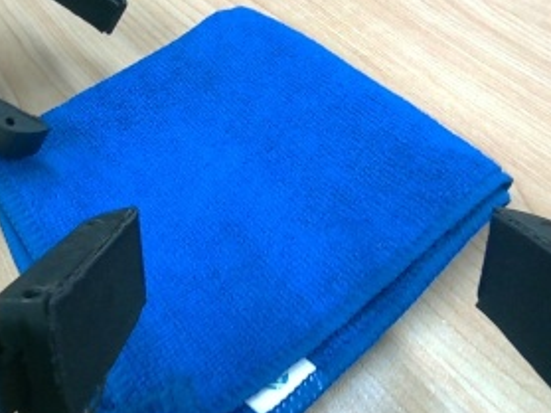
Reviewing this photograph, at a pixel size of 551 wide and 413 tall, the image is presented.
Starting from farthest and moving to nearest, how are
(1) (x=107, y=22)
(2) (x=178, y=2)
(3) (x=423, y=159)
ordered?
(2) (x=178, y=2) → (1) (x=107, y=22) → (3) (x=423, y=159)

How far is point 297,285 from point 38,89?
17.4 centimetres

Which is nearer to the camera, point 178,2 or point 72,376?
point 72,376

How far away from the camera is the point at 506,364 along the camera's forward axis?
0.134m

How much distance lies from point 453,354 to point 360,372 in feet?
0.100

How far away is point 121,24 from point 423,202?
7.95 inches

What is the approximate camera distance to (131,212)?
0.089 metres

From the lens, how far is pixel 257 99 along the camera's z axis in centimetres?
17.5

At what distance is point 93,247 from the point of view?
0.076m

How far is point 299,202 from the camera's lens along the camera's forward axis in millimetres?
152

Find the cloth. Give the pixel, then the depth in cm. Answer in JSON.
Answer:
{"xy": [253, 224], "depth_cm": 14.9}

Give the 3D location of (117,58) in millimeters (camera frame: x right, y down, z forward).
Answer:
(-85, -80, 229)

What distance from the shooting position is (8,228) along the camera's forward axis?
15.1 centimetres

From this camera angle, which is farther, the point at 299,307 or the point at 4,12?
the point at 4,12

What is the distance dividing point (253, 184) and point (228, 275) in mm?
36

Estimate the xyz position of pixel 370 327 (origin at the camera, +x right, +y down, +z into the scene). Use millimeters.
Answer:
(28, 36, 128)

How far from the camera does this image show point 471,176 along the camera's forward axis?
14.5cm

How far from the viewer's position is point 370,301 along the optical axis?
13.1 cm
